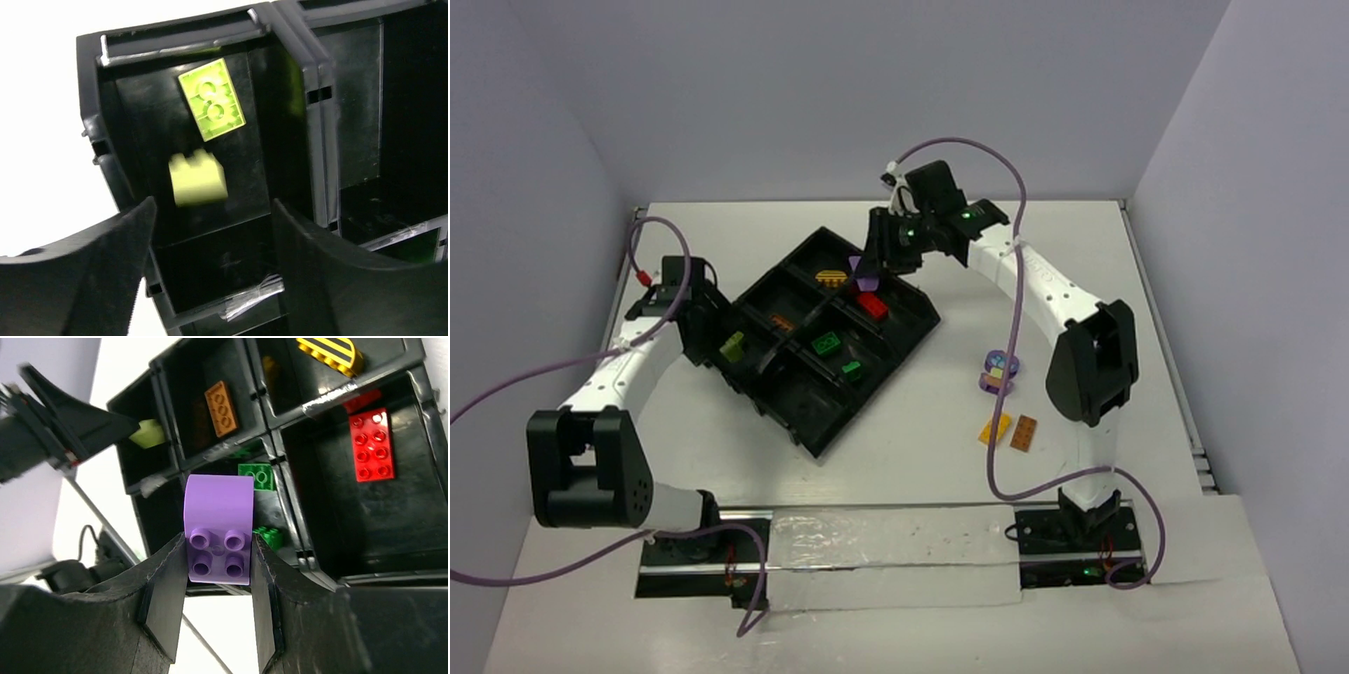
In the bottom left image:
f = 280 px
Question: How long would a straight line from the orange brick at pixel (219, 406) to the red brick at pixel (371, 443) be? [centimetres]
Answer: approx 18.9 centimetres

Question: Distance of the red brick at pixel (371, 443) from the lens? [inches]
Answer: About 10.3 inches from the camera.

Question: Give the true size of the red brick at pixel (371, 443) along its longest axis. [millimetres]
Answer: Around 65 millimetres, longest side.

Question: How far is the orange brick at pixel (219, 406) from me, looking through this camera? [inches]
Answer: Estimated at 14.0 inches.

